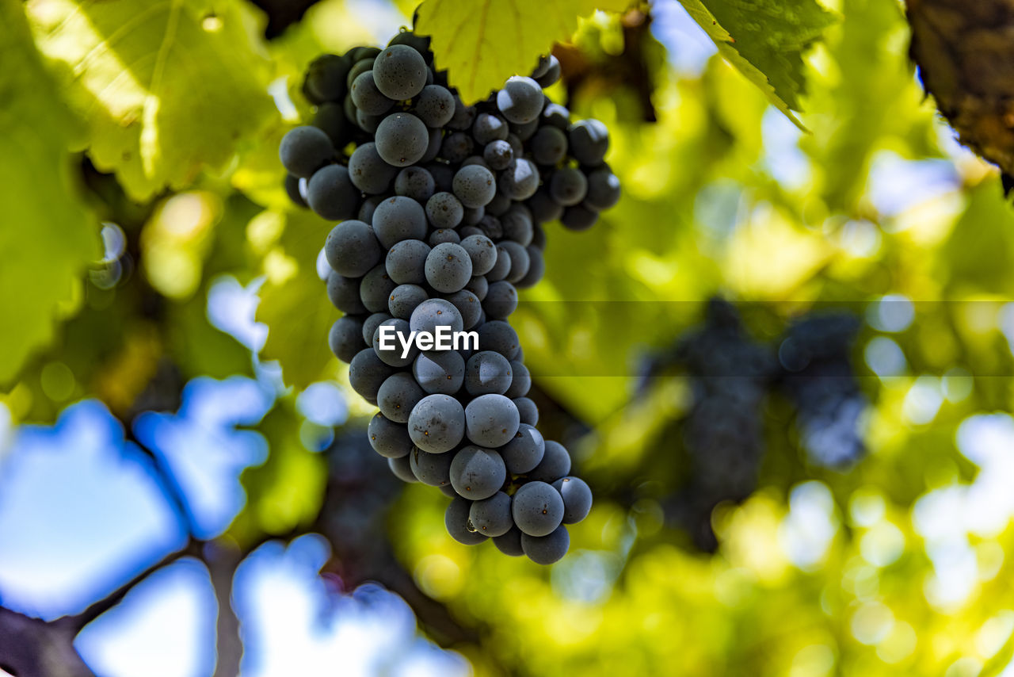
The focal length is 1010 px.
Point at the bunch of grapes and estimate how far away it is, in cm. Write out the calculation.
Location: (450, 271)
Edge pixels: (405, 32), (503, 551)
Size in pixels = sqrt((503 - 405)^2 + (551 - 32)^2) = 528 px
True size: about 16.5 cm
Distance from the camera = focal length * true size / size in pixels = 1010 * 16.5 / 528 = 31.6 cm
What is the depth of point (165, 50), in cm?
40.7
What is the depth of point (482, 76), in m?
0.308
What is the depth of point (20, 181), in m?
0.327
